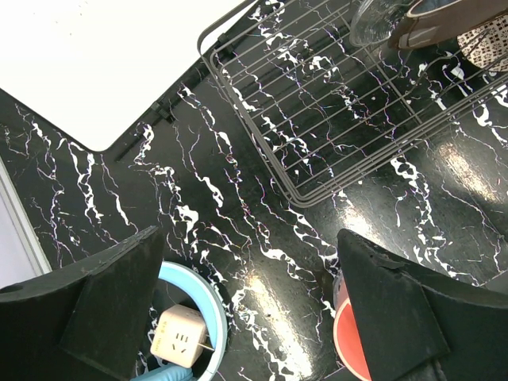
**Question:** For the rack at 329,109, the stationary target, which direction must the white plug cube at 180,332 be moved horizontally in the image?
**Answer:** right

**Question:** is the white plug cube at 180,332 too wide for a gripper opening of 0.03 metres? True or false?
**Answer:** true

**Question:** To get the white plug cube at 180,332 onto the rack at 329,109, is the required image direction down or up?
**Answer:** up

